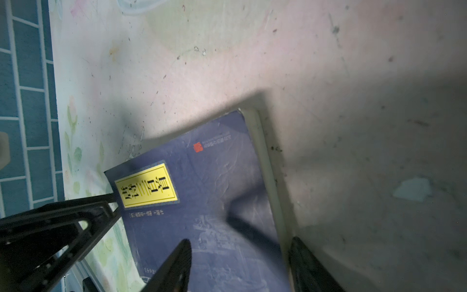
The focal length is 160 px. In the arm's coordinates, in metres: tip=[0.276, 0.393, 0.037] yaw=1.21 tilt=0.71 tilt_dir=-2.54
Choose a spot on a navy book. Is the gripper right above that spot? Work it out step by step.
Navy book: pixel (190, 190)
Spot straight below the gripper: (241, 239)
Offset right in the picture ~ -0.040 m
Offset up in the picture ~ 0.022 m
Picture right, in the arm's axes = (cos(yaw), sin(yaw)) = (cos(1.21), sin(1.21)) = (0.353, 0.936)
Picture up, in the arm's axes = (-sin(yaw), cos(yaw)) = (-0.936, 0.353)
Move = offset right * picture right + offset up * picture up = -0.040 * (0.353, 0.936) + 0.022 * (-0.936, 0.353) = (-0.035, -0.030) m
New position = tip + move = (0.276, 0.393) + (-0.035, -0.030) = (0.241, 0.363) m
Length of the move = sqrt((-0.035)**2 + (-0.030)**2) = 0.046 m
Lined up (within 0.02 m)? 0.046 >= 0.02, so no
